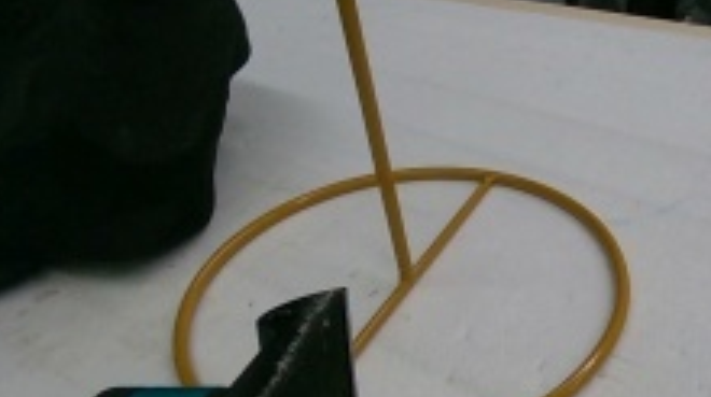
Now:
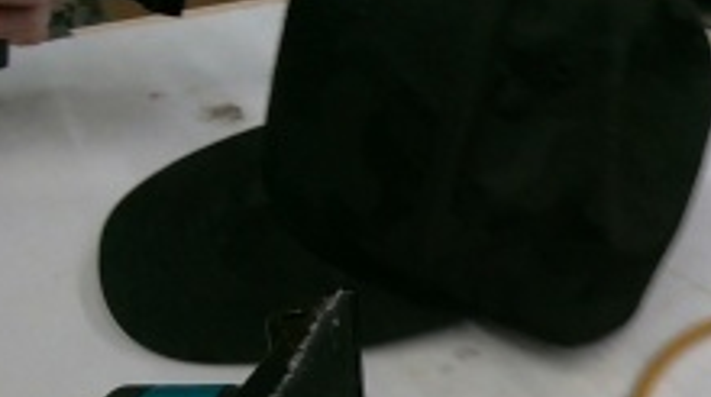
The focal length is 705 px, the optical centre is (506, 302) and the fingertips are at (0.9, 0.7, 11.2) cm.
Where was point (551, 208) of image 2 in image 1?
[47, 139]
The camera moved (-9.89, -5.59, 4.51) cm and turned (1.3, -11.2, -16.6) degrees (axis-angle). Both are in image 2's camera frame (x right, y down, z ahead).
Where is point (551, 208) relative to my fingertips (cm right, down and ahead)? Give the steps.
In image 1: (47, 139)
Lens distortion: small
Without the rotation = (47, 139) rotated by (-1.3, 11.2, 16.6) degrees = (278, 76)
Disparity in x = 278 − 551 = -273 px
Pixels from centre = 278 − 506 = -228 px
Depth = (focal length × move right − pixels from centre × move ahead) ÷ disparity = (705 × (-9.89) − (-228) × 4.51) ÷ (-273) = (-6972.45 − (-1028.28)) ÷ (-273) = -5944.17 ÷ (-273) = 21.8 cm
Right of the camera = (x − centre x) × depth ÷ focal length = (551 − 506) × 21.8 ÷ 705 = 1.4 cm
Down from the camera = (y − centre y) × depth ÷ focal length = (208 − 302) × 21.8 ÷ 705 = -2.9 cm
Offset = (right, down, depth) − fingertips = (1.4, -2.9, 21.8) − (0.9, 0.7, 11.2) = (0.5, -3.6, 10.6) cm
Would closing now pinch that exact spot? no
